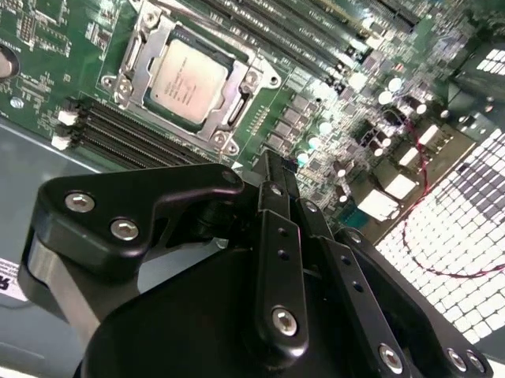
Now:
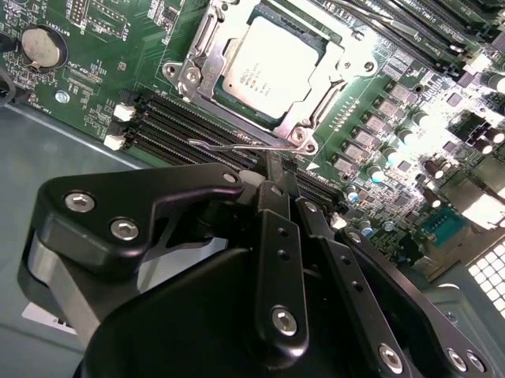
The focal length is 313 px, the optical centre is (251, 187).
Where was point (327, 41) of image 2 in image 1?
[233, 60]
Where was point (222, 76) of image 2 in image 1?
[149, 88]
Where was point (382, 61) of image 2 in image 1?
[284, 76]
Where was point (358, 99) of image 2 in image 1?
[268, 108]
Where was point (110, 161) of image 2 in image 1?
[61, 159]
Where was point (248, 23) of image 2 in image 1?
[167, 44]
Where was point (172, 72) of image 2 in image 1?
[109, 84]
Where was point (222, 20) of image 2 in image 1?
[146, 41]
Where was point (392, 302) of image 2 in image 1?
on the gripper
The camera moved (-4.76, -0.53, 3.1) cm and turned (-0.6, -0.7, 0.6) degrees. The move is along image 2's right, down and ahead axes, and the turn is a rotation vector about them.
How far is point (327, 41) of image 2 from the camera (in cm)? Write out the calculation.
In image 1: (233, 60)
Lens distortion: small
Without the rotation = (233, 60) rotated by (0.6, 0.7, -0.6) degrees = (235, 56)
Shift in x = 235 - 327 = -92 px
Pixels from centre = 235 - 251 = -16 px
Depth = (focal length * move right - pixels from centre * move ahead) / shift = (313 * (-4.76) - (-16) * 3.1) / (-92) = (-1489.88 - (-49.6)) / (-92) = -1440.28 / (-92) = 15.7 cm
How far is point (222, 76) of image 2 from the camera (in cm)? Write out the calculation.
In image 1: (149, 88)
Lens distortion: small
Without the rotation = (149, 88) rotated by (0.6, 0.7, -0.6) degrees = (152, 86)
Shift in x = 152 - 222 = -70 px
Pixels from centre = 152 - 251 = -99 px
Depth = (focal length * move right - pixels from centre * move ahead) / shift = (313 * (-4.76) - (-99) * 3.1) / (-70) = (-1489.88 - (-306.9)) / (-70) = -1182.98 / (-70) = 16.9 cm
